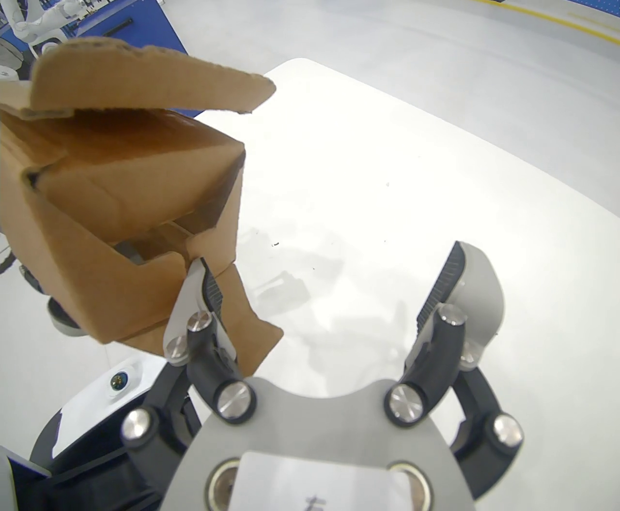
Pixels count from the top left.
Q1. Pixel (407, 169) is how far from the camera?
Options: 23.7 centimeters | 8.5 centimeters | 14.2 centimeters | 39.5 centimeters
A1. 39.5 centimeters

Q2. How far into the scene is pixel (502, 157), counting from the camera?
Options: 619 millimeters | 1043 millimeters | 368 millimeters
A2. 368 millimeters

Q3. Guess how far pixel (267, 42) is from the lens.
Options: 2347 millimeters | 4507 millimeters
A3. 2347 millimeters

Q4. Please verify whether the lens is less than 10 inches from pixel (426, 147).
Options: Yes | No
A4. No

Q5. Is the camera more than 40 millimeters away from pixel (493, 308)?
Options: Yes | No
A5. Yes

